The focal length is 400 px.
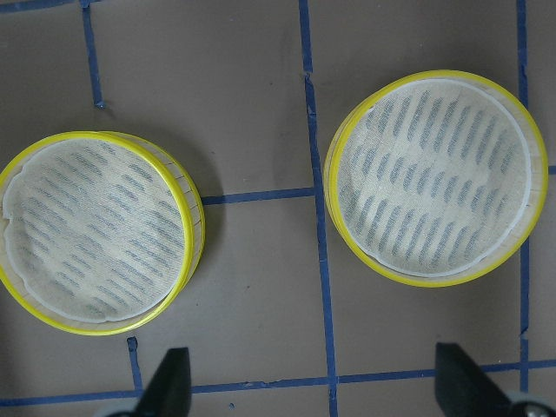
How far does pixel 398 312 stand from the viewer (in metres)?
0.491

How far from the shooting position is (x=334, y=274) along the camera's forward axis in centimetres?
48.7

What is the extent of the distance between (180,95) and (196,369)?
337 mm

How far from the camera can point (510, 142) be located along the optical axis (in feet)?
1.421

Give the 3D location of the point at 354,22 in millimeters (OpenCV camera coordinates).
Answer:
(78, -204, 445)

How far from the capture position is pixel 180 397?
0.131 metres

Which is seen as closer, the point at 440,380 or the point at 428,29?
the point at 440,380

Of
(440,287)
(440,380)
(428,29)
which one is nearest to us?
(440,380)

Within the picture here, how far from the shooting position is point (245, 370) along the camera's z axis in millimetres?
505

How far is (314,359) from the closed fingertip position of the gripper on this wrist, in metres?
0.367

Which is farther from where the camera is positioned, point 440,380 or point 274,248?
point 274,248

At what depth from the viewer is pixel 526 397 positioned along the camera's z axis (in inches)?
19.67

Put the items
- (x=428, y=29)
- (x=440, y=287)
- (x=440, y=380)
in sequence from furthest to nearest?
(x=440, y=287)
(x=428, y=29)
(x=440, y=380)

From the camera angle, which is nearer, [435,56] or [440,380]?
[440,380]

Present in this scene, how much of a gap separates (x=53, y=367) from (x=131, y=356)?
0.104m

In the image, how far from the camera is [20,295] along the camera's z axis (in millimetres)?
434

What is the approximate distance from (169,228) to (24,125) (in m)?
0.214

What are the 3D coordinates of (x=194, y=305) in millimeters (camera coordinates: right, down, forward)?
(-110, 123, 494)

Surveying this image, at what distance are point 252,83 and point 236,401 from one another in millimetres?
393

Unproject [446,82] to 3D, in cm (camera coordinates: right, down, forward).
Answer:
(17.1, -12.9, 42.1)

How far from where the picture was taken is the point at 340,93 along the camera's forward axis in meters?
0.457

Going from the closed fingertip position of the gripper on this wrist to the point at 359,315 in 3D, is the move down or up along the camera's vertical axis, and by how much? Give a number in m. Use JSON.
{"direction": "down", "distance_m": 0.075}

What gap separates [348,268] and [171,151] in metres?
0.252

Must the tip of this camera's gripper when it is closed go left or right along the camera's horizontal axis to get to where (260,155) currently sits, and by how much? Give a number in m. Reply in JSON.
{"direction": "left", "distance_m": 0.038}

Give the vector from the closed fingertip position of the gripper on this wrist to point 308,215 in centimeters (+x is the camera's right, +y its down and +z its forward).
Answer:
(2.0, -4.8, 31.8)

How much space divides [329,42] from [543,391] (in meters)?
0.500

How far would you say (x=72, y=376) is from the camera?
1.680ft
